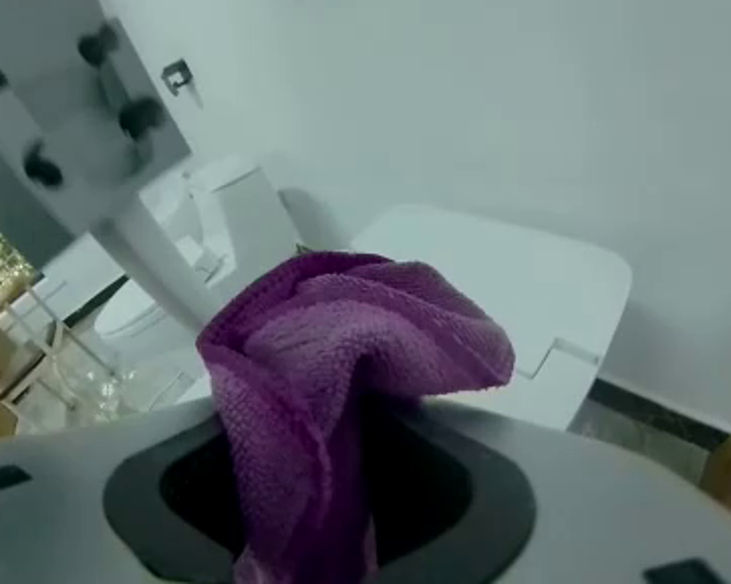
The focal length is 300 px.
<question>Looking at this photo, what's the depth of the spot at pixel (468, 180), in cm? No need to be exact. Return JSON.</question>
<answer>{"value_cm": 52}</answer>
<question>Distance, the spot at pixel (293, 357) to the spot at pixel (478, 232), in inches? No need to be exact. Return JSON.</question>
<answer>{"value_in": 16}</answer>
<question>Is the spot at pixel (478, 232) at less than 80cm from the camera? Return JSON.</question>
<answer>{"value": true}</answer>
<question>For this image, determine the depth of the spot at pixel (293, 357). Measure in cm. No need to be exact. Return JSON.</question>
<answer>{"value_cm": 9}</answer>
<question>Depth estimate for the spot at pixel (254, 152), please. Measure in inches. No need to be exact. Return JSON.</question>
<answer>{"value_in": 43}</answer>
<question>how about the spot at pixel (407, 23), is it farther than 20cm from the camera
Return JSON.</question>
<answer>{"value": true}</answer>
